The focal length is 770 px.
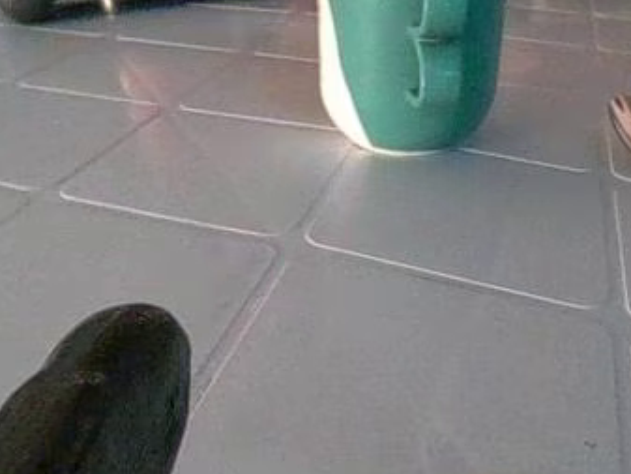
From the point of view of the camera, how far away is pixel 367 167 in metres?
0.316

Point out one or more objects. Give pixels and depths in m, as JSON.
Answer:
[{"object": "mug", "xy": [412, 19], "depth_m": 0.281}]

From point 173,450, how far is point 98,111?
31.0 centimetres

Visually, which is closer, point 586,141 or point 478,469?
point 478,469

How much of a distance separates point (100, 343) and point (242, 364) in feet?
0.391

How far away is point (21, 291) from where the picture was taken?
0.779 ft

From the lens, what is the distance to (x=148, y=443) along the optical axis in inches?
3.36

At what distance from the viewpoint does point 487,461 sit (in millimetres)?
167

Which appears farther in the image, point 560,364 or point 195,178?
point 195,178

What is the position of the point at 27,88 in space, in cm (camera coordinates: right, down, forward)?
(-14.9, -7.6, 41.7)

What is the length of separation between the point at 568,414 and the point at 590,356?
0.026 metres

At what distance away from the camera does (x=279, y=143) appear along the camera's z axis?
1.117 feet

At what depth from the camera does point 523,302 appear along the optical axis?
22.5 centimetres

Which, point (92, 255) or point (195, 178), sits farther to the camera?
point (195, 178)

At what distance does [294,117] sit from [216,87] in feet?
0.207

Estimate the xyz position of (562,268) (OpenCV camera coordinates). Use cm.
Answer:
(8.0, 1.0, 24.2)

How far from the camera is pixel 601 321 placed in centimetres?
21.5

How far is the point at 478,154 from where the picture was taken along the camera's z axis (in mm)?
327
